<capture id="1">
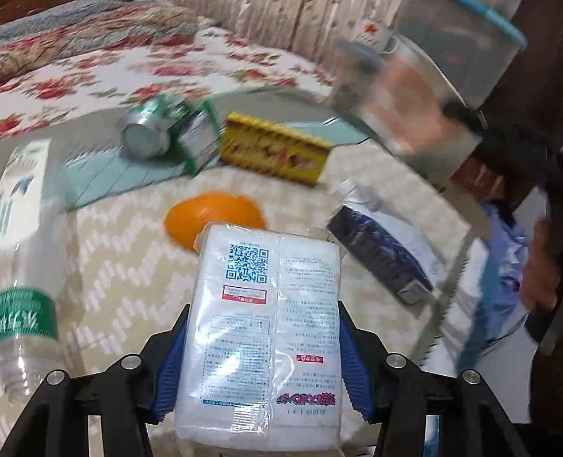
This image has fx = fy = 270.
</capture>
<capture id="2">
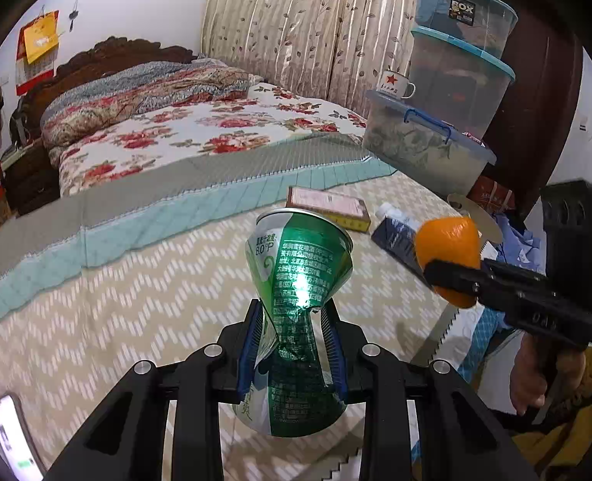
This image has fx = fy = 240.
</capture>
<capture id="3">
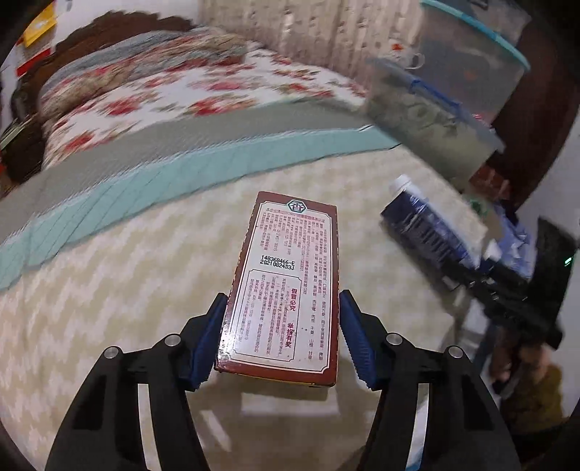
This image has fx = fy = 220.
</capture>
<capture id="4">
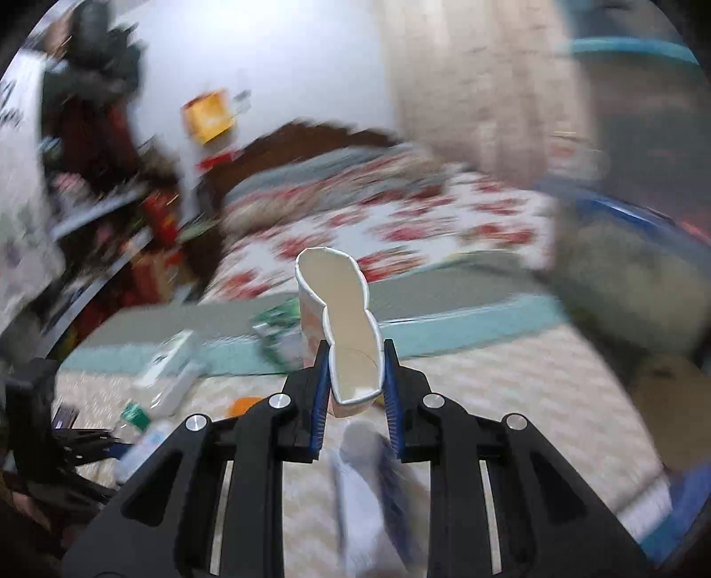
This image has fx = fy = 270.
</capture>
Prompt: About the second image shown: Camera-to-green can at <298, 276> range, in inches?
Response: 3.8 in or so.

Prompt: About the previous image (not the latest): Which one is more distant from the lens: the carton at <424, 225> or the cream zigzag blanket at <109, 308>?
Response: The carton is further away.

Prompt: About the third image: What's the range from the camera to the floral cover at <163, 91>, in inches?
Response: It's roughly 24.7 in from the lens.

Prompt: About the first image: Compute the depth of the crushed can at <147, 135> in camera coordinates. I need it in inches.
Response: It's 9.7 in away.

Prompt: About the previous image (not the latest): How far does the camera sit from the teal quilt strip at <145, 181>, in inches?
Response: The depth is 8.4 in.

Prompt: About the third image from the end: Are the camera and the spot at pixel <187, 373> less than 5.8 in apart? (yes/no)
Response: yes

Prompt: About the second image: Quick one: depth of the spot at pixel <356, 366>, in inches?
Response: I'd estimate 2.8 in.

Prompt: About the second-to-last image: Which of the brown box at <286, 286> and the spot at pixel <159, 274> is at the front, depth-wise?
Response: The brown box at <286, 286> is closest.

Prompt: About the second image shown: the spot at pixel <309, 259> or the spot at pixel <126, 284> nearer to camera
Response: Pretty sure it's the spot at pixel <309, 259>.

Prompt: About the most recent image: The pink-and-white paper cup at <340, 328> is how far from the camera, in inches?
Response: It's 4.5 in away.

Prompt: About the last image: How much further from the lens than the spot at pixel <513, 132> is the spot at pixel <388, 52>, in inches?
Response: About 28.2 in further away.

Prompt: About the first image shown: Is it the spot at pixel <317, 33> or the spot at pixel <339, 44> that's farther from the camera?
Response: The more distant is the spot at pixel <317, 33>.

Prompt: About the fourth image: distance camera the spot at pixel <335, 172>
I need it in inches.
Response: It's roughly 72.4 in from the lens.

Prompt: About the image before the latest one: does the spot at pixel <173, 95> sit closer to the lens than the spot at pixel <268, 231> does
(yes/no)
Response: no

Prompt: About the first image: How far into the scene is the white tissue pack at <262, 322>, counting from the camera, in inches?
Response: It's 3.8 in away.

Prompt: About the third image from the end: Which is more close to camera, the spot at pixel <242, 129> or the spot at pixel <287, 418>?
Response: That would be the spot at pixel <287, 418>.

